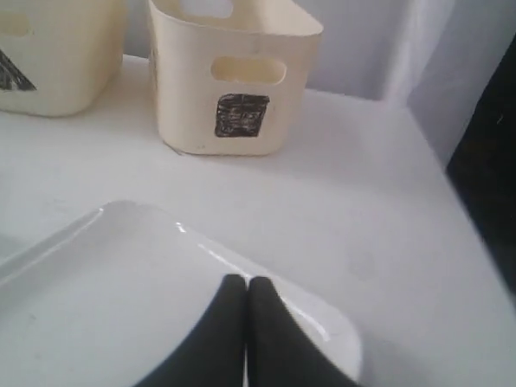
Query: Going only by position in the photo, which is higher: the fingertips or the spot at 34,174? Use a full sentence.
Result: In the photo, the spot at 34,174 appears higher than the fingertips.
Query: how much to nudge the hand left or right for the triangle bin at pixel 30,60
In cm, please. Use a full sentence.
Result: Compared with the fingertips, the triangle bin at pixel 30,60 sits off to the side by 22.7 cm left.
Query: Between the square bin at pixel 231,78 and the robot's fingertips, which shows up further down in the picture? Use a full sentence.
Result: In the picture, the robot's fingertips appear further down.
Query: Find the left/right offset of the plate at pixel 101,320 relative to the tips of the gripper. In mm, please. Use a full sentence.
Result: In the left-right direction, the plate at pixel 101,320 is displaced from the claw by 103 mm left.
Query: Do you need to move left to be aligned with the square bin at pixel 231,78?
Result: yep
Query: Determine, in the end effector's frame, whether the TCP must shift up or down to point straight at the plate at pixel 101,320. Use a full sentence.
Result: In the tool frame, pointing straight at the plate at pixel 101,320 requires the gripper to move down.
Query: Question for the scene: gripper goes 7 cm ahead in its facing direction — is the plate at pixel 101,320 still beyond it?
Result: yep
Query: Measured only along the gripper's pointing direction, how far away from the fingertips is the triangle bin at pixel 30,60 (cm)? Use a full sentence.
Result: In the pointing direction, the distance still to close between the jaws and the triangle bin at pixel 30,60 is 37.9 cm.
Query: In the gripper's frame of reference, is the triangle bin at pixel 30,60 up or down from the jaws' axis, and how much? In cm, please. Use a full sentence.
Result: The up/down offset of the triangle bin at pixel 30,60 from the tool axis, in the gripper frame, is 4.4 cm up.
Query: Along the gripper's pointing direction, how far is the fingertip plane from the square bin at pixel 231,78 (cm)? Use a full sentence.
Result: In the pointing direction, the distance still to close between the jaws and the square bin at pixel 231,78 is 39.8 cm.
